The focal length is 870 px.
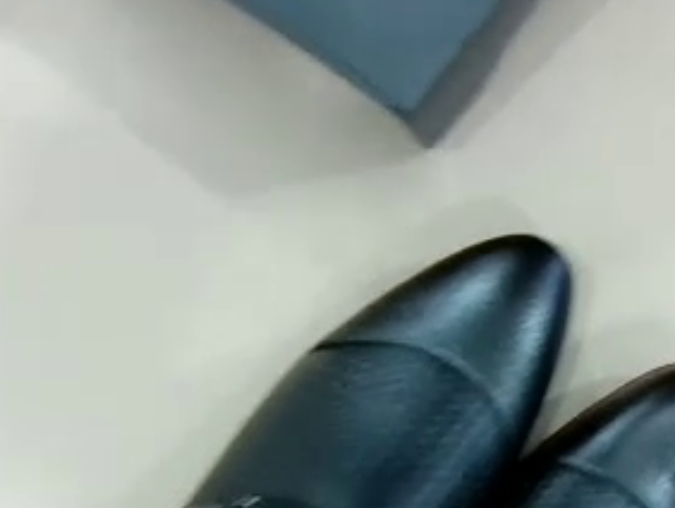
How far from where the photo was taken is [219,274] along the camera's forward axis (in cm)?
35.4

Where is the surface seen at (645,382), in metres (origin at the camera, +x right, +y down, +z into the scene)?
(0.113, 0.045, 0.301)

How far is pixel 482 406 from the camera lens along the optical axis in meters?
0.288

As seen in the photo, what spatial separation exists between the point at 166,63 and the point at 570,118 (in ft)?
0.589

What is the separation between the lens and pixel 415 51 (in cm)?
30.3

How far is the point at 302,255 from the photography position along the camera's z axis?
35.4cm

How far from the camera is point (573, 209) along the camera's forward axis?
353mm

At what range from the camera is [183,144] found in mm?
371

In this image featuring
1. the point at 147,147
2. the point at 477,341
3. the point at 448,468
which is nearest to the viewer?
the point at 448,468

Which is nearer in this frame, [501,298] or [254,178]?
[501,298]

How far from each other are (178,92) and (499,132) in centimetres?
14.0

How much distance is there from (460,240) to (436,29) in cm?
9.1

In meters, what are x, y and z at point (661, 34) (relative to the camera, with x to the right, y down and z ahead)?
(0.147, -0.105, 0.375)

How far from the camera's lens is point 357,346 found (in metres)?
0.305

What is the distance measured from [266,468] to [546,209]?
0.532 ft

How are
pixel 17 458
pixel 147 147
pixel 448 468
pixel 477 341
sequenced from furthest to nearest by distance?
1. pixel 147 147
2. pixel 17 458
3. pixel 477 341
4. pixel 448 468

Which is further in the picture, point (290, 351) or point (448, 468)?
point (290, 351)

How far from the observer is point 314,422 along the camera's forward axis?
284 mm

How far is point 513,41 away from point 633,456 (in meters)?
0.191

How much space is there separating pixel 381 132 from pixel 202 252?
0.296 ft

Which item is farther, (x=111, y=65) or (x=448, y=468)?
(x=111, y=65)

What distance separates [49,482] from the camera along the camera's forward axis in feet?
1.100

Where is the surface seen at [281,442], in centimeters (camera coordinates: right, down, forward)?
(-1.9, 6.2, 28.1)
